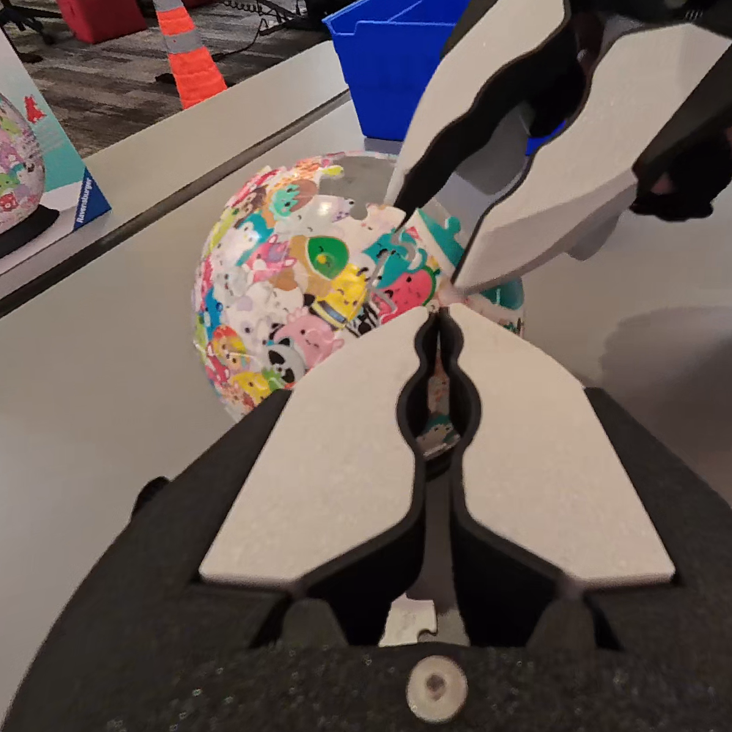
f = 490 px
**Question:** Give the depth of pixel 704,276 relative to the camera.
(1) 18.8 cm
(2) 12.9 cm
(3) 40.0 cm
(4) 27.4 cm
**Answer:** 4

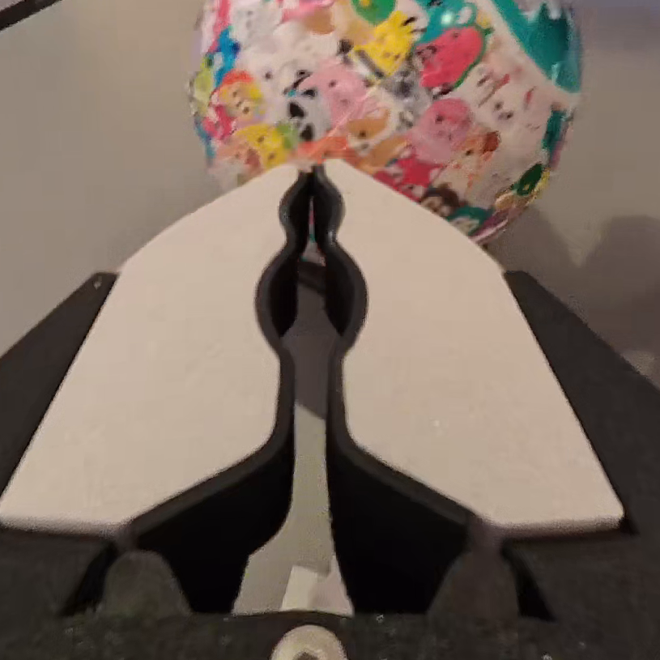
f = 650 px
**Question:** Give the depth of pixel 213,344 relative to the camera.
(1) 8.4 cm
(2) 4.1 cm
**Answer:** 1

